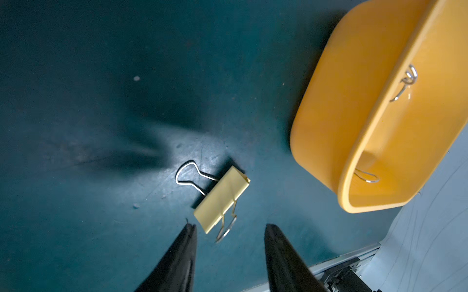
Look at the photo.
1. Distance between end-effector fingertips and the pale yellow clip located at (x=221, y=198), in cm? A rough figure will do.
Estimated at 4 cm.
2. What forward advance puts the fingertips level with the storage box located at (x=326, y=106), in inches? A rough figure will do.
Estimated 2 in.
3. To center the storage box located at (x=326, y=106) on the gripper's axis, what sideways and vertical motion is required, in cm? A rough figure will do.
The gripper should go 7 cm to the right and 6 cm up.
